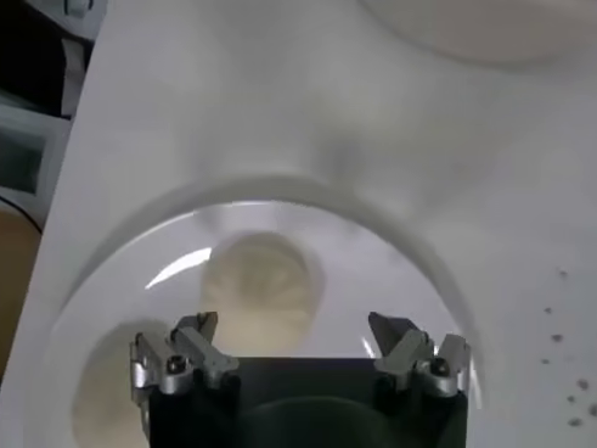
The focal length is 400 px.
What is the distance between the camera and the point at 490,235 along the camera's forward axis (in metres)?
0.323

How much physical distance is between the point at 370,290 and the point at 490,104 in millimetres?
181

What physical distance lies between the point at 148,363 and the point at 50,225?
20.2 centimetres

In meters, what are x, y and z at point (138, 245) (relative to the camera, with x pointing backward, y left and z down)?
(-0.275, 0.114, 0.015)

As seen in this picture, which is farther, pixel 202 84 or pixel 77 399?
pixel 202 84

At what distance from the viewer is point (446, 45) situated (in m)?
0.331

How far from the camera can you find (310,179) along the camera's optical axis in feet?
1.033

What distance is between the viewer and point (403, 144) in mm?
323

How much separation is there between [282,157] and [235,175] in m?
0.040

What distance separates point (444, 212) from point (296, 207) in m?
0.122

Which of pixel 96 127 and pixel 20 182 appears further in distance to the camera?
pixel 20 182

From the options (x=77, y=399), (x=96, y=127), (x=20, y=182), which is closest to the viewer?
(x=77, y=399)

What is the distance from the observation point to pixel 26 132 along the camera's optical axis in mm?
781

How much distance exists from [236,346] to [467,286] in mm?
185

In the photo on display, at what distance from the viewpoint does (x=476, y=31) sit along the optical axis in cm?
33.4

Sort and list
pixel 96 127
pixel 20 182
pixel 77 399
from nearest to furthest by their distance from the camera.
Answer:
1. pixel 77 399
2. pixel 96 127
3. pixel 20 182

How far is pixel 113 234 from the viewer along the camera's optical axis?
300 millimetres

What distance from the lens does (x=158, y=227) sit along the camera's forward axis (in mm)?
276

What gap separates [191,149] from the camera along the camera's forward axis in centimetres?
31.0

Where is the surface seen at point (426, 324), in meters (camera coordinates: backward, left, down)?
(-0.299, -0.094, 0.074)

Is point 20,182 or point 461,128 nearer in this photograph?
point 461,128

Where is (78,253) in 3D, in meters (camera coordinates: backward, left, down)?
(-0.297, 0.170, 0.023)

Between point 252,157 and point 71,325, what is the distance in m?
0.180
